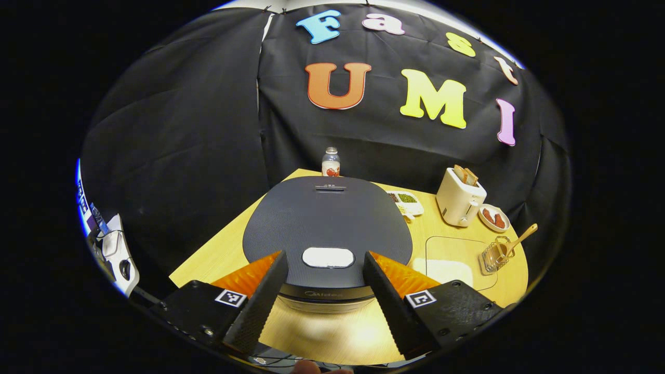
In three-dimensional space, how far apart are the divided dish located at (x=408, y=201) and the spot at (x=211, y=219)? It comes to 0.926 m.
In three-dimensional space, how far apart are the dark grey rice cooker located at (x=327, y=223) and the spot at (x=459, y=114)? It comes to 0.791 m.
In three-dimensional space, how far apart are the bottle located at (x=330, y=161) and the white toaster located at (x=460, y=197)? It comes to 0.427 m.
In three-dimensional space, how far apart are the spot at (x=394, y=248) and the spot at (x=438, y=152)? It comes to 0.673 m.
